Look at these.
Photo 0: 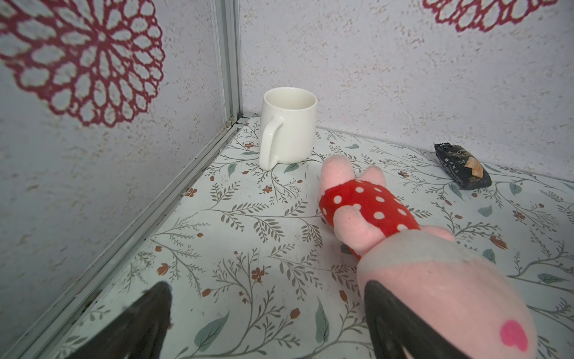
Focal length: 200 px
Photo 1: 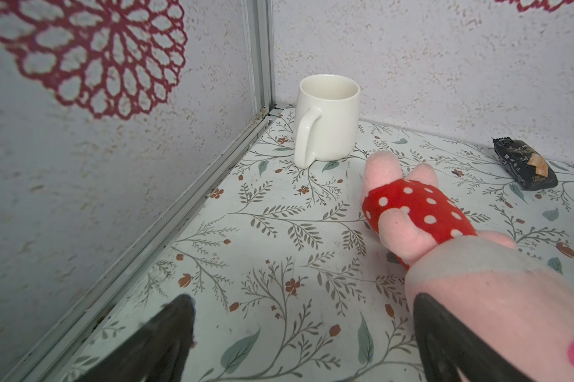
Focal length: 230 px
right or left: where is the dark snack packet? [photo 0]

Right

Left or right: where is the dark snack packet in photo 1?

Right

